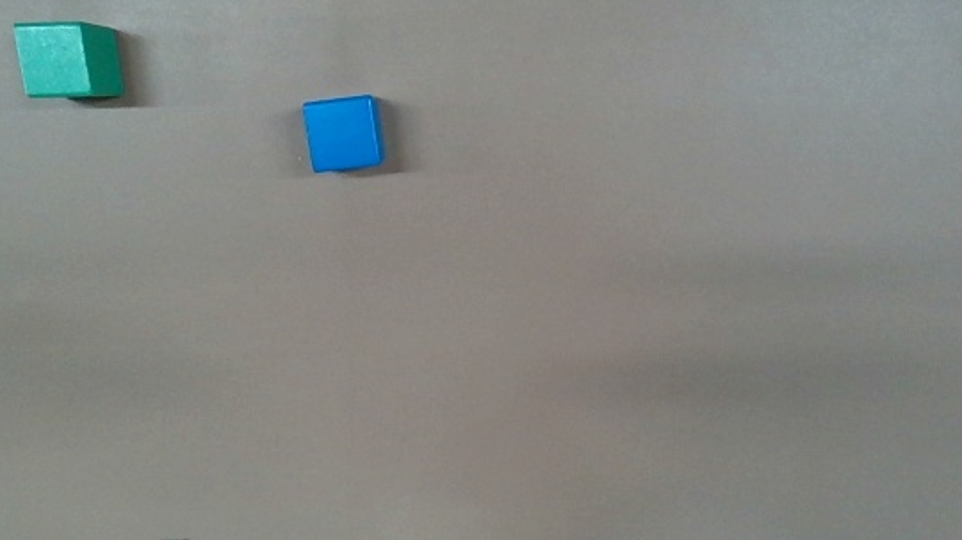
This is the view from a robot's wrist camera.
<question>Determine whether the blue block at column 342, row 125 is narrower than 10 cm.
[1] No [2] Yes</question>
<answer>2</answer>
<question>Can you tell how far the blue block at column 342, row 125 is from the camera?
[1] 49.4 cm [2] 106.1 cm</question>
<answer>1</answer>
